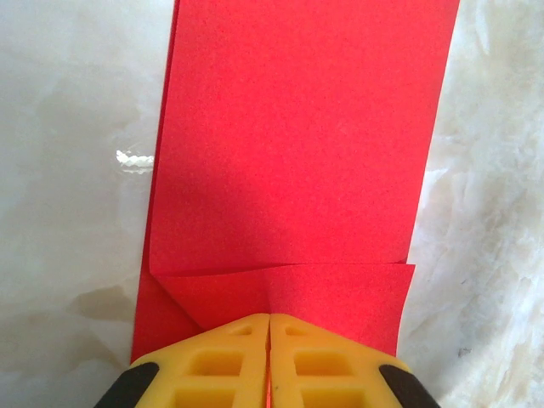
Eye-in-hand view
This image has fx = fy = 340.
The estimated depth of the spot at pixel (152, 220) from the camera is 7 cm.
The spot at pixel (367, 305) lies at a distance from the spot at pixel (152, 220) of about 8 cm.
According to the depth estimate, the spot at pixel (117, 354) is 7 cm from the camera.
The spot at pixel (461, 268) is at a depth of 15 cm.
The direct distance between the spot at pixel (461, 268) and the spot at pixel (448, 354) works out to 5 cm.
